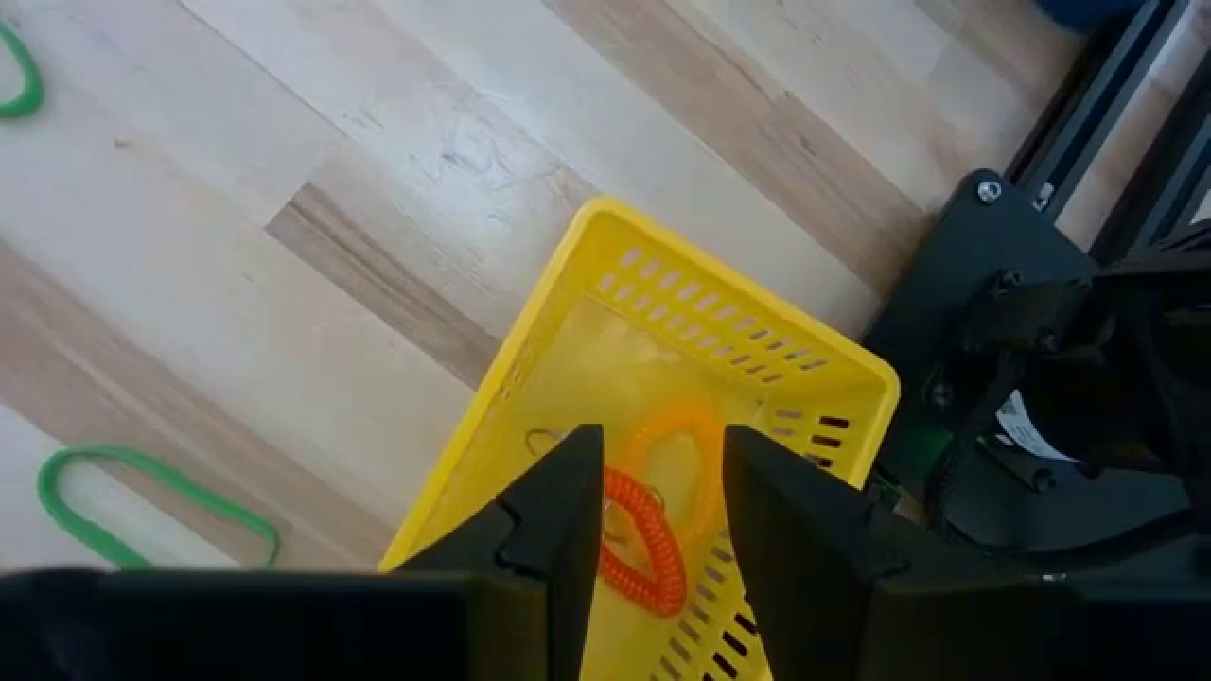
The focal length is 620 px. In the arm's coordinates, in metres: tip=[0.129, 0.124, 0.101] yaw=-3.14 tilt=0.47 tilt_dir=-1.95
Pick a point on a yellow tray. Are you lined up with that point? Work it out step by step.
Yellow tray: pixel (649, 330)
Going straight down, the gripper lands at: (572, 417)
Gap right in the picture ≈ 0.028 m
Gap up in the picture ≈ 0.033 m
Picture right, in the arm's axes = (cos(yaw), sin(yaw)) = (cos(-3.14), sin(-3.14)) = (-1.000, -0.002)
Picture up, in the arm's axes = (-sin(yaw), cos(yaw)) = (0.002, -1.000)
Move = gap right × picture right + gap up × picture up = 0.028 × (-1.000, -0.002) + 0.033 × (0.002, -1.000) = (-0.028, -0.033) m
Target = tip + move = (0.129, 0.124) + (-0.028, -0.033) = (0.101, 0.091) m
Distance to move = √((-0.028)² + (-0.033)²) = 0.043 m
Lined up (within 0.02 m)? 0.043 ≥ 0.02, so no
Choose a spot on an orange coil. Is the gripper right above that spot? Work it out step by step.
Orange coil: pixel (653, 593)
Going straight down, the gripper lands at: (572, 417)
Gap right in the picture ≈ 0.028 m
Gap up in the picture ≈ -0.061 m
Picture right, in the arm's axes = (cos(yaw), sin(yaw)) = (cos(-3.14), sin(-3.14)) = (-1.000, -0.002)
Picture up, in the arm's axes = (-sin(yaw), cos(yaw)) = (0.002, -1.000)
Move = gap right × picture right + gap up × picture up = 0.028 × (-1.000, -0.002) + (-0.061) × (0.002, -1.000) = (-0.028, 0.061) m
Target = tip + move = (0.129, 0.124) + (-0.028, 0.061) = (0.101, 0.185) m
Distance to move = √((-0.028)² + 0.061²) = 0.067 m
Lined up (within 0.02 m)? 0.067 ≥ 0.02, so no
